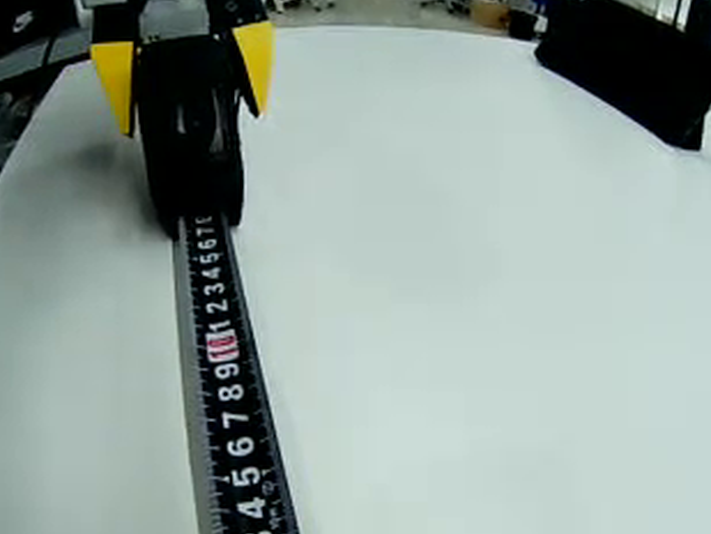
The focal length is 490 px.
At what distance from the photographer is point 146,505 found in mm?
124

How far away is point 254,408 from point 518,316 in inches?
4.72

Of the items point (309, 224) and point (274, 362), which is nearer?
point (274, 362)

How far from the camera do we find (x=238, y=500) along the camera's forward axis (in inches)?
4.85

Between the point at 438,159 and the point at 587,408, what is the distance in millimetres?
182

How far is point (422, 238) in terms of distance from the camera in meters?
0.237

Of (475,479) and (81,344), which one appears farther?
(81,344)

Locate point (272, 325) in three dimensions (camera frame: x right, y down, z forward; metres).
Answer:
(-0.032, 0.022, 0.185)

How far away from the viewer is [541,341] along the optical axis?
0.636 ft

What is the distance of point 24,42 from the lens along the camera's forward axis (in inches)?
32.51

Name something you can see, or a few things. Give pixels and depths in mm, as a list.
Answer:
- blade [233,424]: 141 mm

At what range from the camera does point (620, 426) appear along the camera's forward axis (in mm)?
165

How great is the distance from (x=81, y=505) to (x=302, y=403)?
0.266 feet

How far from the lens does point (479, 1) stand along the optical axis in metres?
4.029

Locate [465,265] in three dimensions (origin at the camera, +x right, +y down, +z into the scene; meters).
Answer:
(0.051, -0.002, 0.225)

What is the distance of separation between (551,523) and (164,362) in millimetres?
147

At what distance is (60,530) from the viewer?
0.112m

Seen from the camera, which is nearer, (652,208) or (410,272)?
(410,272)
